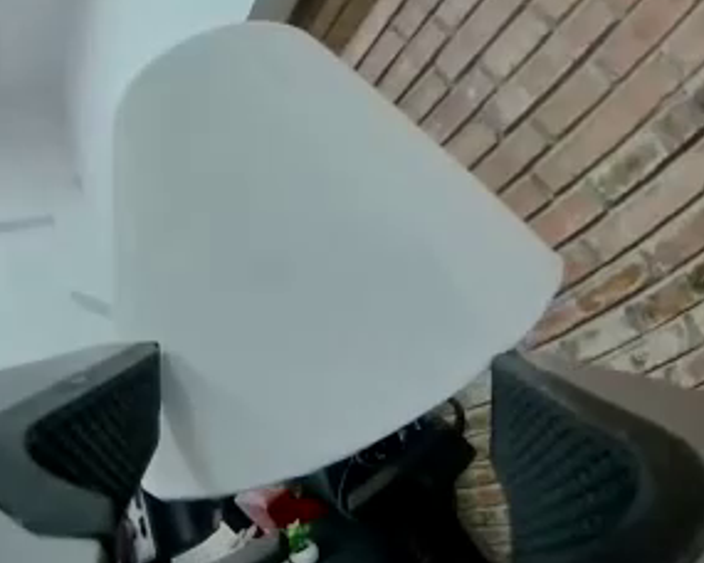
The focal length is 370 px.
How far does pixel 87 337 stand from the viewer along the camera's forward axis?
174.2 cm

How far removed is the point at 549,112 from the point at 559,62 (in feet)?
0.236

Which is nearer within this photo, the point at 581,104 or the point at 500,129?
the point at 581,104

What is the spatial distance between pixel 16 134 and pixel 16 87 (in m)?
0.326

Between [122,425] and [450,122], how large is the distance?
0.610 m

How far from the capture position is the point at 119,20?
3.251 ft

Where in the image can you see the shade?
(282, 235)

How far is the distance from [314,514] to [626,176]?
1086 mm

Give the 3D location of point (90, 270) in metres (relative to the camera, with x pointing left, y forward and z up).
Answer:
(1.446, 1.847, -0.011)

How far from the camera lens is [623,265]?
482mm

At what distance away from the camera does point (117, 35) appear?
103.4 centimetres

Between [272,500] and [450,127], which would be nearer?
[450,127]

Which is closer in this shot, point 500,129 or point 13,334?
point 500,129

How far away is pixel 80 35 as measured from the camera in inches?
54.87

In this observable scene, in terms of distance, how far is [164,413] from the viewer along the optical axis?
0.295 ft

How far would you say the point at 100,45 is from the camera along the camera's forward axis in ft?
3.894

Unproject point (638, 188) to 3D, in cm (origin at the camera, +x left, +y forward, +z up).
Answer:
(-38.8, 43.4, 10.1)

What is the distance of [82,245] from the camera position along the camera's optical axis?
1.861 m
